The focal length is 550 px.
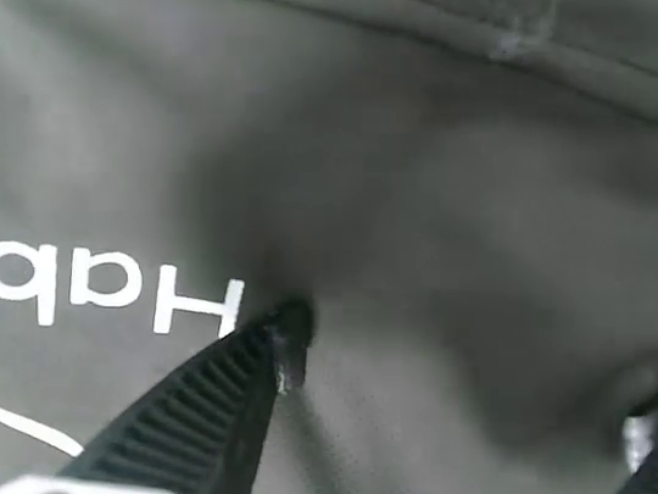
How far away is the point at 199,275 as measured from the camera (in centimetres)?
12.3

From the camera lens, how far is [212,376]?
0.10 meters

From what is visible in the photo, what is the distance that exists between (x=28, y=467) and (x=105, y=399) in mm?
33

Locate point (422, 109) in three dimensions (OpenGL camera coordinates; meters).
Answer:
(0.018, 0.027, -0.106)

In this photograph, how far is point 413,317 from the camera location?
0.387 feet

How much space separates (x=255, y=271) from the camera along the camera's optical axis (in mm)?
121

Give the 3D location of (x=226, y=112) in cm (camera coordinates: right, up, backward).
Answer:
(-2.1, 2.7, -11.1)

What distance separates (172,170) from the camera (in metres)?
0.12

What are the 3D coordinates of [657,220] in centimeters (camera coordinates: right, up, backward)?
(6.2, 0.5, -10.3)

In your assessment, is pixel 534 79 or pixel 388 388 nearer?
pixel 534 79

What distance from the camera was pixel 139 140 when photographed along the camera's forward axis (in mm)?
115

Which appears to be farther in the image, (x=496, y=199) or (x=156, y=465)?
(x=496, y=199)

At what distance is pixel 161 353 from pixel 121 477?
0.05 m

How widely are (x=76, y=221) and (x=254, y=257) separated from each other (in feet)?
0.13

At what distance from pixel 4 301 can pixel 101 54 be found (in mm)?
62

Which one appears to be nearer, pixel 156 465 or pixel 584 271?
pixel 156 465

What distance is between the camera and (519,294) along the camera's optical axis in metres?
0.11

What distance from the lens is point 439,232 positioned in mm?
112

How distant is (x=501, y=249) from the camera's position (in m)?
0.11

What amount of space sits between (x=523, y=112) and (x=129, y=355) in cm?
10.1
